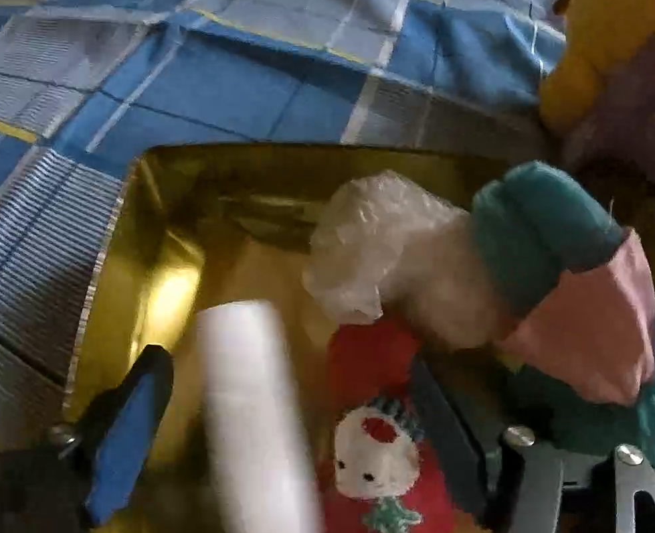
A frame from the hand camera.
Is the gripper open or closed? It is open.
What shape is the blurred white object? It looks like a long cylinder.
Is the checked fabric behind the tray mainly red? No, the checked fabric is mainly blue and grey.
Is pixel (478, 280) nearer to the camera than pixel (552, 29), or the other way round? That's pixel (478, 280).
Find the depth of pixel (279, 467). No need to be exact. Estimated at 125 mm.
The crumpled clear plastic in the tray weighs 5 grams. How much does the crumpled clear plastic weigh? 5 grams
